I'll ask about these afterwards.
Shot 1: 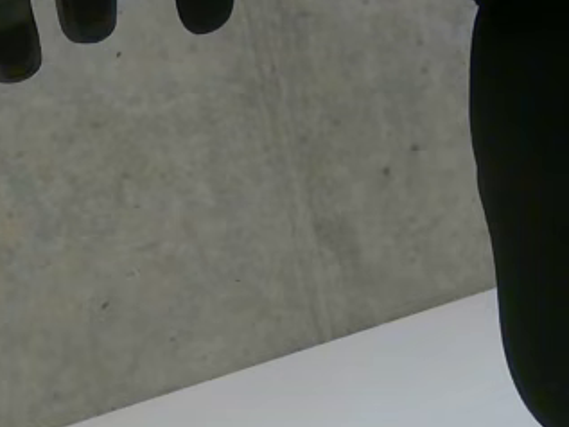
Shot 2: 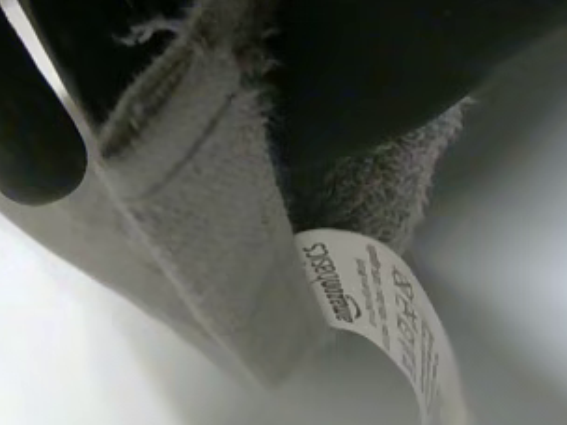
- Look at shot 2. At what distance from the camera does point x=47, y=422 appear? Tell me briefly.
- Point x=47, y=422 has a depth from the camera of 33.5 centimetres.
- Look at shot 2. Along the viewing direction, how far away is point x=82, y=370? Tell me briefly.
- Along the camera's viewing axis, point x=82, y=370 is 34.4 centimetres out.
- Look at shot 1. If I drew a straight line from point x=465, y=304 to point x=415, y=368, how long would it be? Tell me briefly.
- distance from point x=465, y=304 to point x=415, y=368 is roughly 16.0 centimetres
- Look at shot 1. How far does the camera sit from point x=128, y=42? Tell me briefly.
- Along the camera's viewing axis, point x=128, y=42 is 64.8 centimetres out.
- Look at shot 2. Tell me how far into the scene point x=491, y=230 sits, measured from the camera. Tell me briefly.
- Point x=491, y=230 sits 28.6 centimetres from the camera.
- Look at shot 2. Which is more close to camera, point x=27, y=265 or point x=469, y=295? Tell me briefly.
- For point x=27, y=265 versus point x=469, y=295, closer to the camera is point x=469, y=295.
